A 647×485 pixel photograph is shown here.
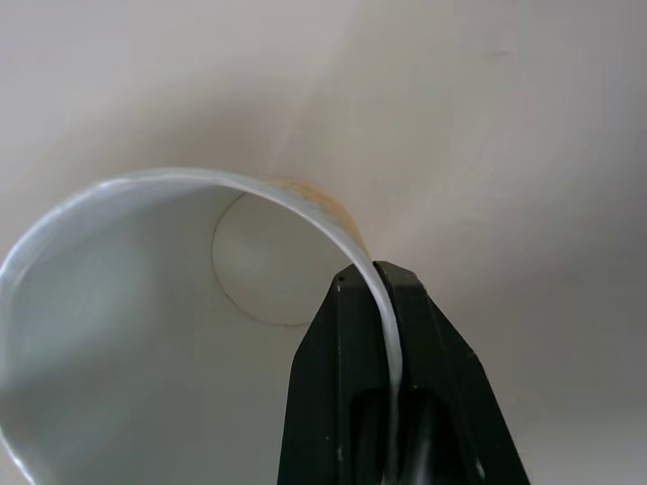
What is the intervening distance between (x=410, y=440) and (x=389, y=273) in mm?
29

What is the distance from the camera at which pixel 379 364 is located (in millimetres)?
63

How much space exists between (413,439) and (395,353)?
0.01m

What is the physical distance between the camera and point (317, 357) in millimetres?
64

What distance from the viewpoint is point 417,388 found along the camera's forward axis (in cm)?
5.9

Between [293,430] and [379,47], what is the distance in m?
0.14

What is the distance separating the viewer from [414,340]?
0.210 feet

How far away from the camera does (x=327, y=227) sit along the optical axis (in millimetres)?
66

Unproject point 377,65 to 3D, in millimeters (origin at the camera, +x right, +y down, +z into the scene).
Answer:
(21, -68, 153)

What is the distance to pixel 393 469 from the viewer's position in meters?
0.06

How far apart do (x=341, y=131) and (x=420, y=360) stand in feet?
0.37

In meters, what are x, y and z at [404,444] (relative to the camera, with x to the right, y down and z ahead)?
(0.013, 0.032, 0.063)

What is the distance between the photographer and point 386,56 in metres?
0.15

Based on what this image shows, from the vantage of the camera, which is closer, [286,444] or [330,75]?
[286,444]

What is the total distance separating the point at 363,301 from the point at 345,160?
3.66 inches

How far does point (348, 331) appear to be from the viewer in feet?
0.22

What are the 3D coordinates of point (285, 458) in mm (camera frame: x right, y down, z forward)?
(-5, 30, 54)

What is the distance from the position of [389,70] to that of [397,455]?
0.13 meters

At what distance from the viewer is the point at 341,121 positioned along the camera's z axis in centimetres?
15.5

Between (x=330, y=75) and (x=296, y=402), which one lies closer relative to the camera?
(x=296, y=402)
